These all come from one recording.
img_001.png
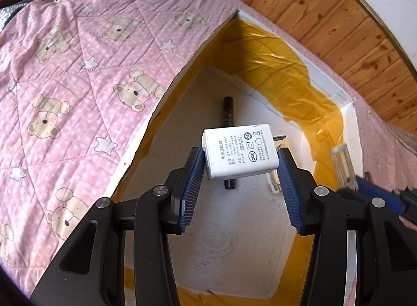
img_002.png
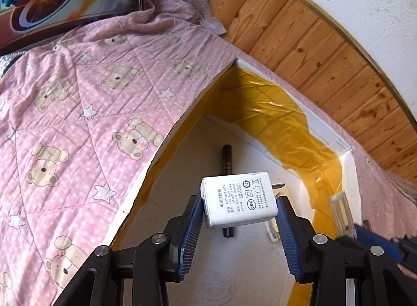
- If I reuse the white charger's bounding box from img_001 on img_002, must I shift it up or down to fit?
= down
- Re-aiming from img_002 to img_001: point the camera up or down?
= down
